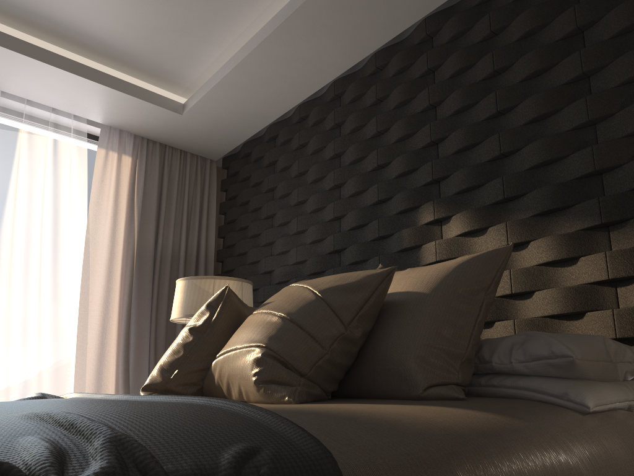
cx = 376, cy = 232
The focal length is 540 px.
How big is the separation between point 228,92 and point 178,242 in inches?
54.3

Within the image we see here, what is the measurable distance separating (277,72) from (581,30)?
6.09 ft

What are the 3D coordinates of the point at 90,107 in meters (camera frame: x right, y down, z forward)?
(-1.96, -0.86, 3.73)

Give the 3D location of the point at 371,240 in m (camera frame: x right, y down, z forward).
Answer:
(-0.03, 0.04, 2.94)

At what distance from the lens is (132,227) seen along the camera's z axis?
13.0 ft

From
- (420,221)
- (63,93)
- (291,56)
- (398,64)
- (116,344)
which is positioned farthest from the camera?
(116,344)

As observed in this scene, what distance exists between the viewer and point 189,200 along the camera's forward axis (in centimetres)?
441

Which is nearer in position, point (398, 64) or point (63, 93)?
point (398, 64)

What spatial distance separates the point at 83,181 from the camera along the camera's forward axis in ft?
12.6

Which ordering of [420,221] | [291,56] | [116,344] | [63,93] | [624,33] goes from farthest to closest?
1. [116,344]
2. [63,93]
3. [291,56]
4. [420,221]
5. [624,33]

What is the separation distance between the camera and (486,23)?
2503mm

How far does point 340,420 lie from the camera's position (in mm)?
1053

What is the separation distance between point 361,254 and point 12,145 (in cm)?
242

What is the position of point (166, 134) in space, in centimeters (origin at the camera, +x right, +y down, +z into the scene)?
(-160, -75, 416)

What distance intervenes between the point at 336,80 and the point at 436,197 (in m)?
1.23

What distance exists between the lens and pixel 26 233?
11.5ft

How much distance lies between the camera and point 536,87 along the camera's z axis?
2273 millimetres

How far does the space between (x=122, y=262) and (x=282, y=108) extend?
162cm

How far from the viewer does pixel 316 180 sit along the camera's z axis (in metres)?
3.45

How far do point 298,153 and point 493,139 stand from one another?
1.70m

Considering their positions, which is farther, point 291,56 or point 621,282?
point 291,56

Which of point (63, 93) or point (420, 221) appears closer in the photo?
point (420, 221)

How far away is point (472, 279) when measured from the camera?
5.47ft
